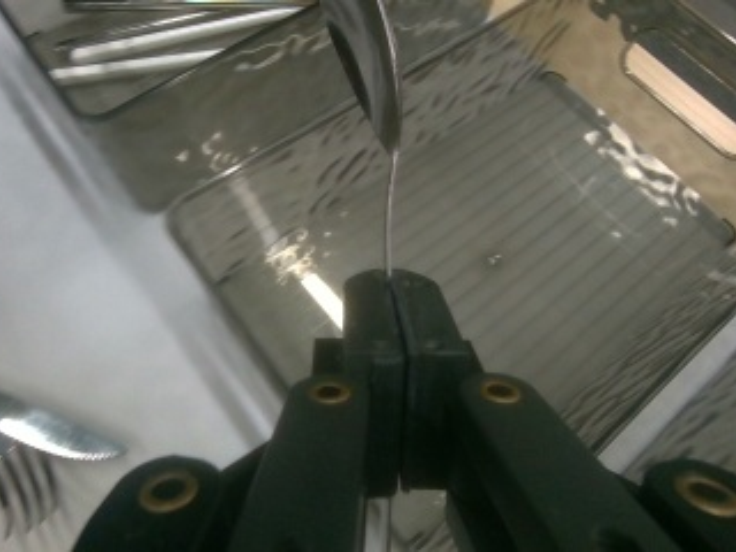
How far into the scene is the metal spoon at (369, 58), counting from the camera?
99 millimetres or so.
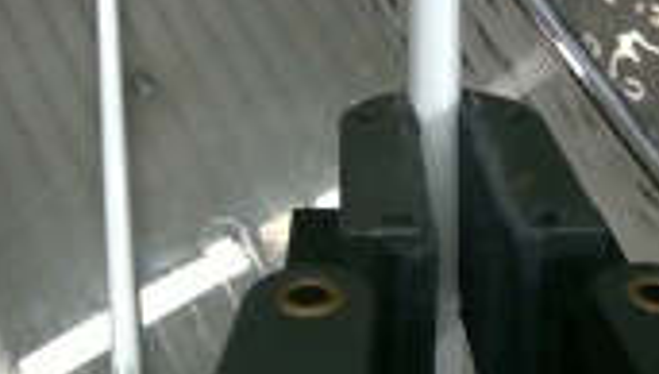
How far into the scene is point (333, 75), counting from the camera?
252 millimetres or so.
